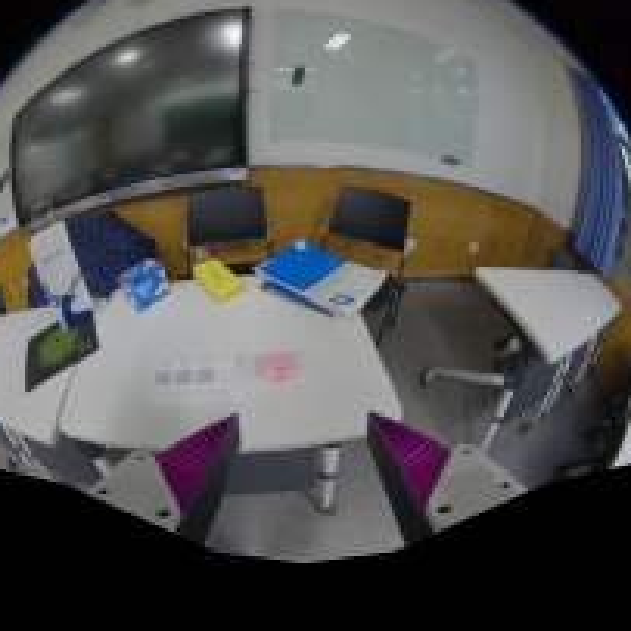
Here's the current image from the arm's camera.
In this image, the depth of point (104, 169) is roughly 3.4 ft.
Point (318, 225) appears at a camera distance of 5.8 ft.
Of the two, point (483, 427) and point (194, 101), the one nearest the camera is point (194, 101).
